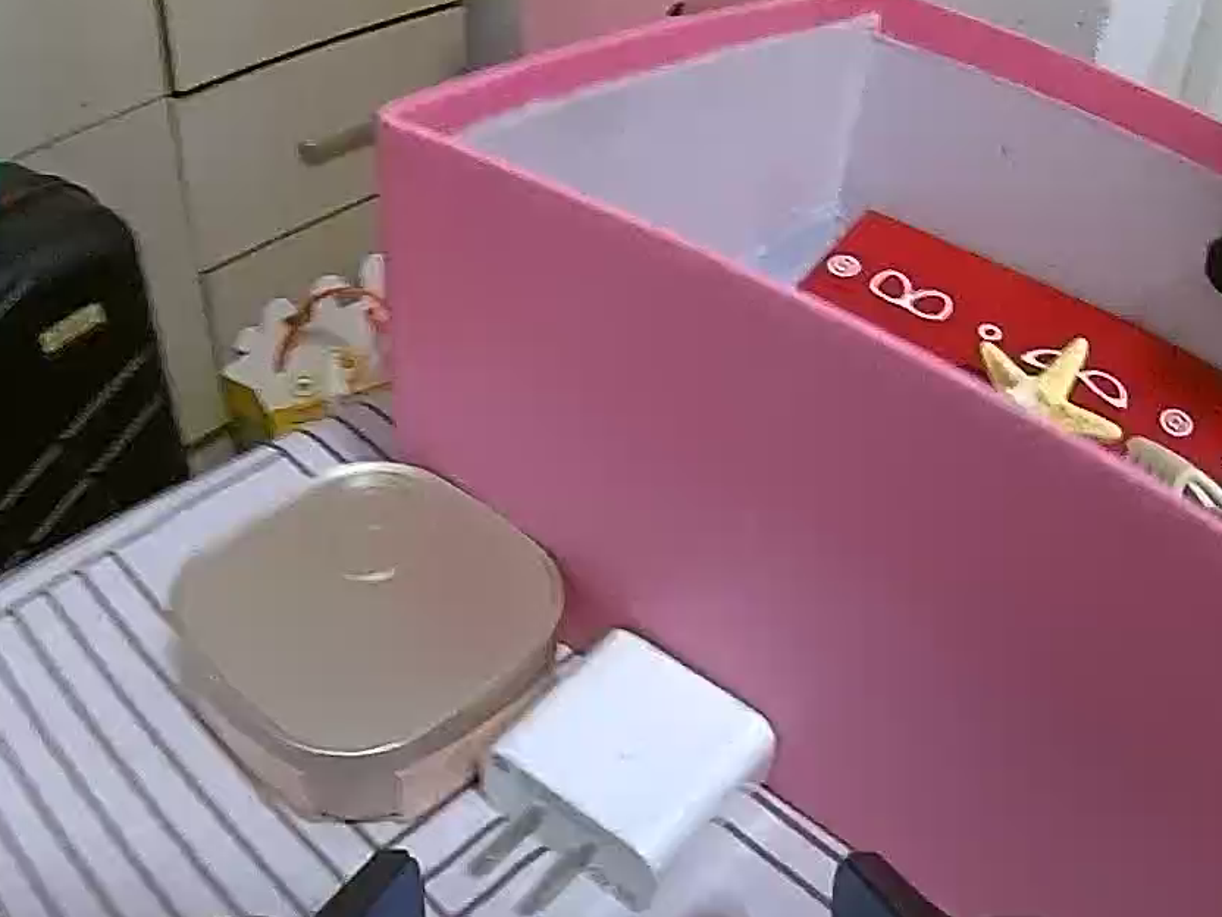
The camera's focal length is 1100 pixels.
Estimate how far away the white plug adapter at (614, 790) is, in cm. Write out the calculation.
Real size ~ 4.2 cm
Edges: (526, 712), (682, 850)
Size in pixels = sqrt((682 - 526)**2 + (850 - 712)**2) = 208 px
Distance from the camera = focal length * real size / size in pixels = 1100 * 4.2 / 208 = 22.2 cm
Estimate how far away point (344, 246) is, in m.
1.125
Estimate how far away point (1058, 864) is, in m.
0.187
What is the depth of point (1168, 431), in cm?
30.0
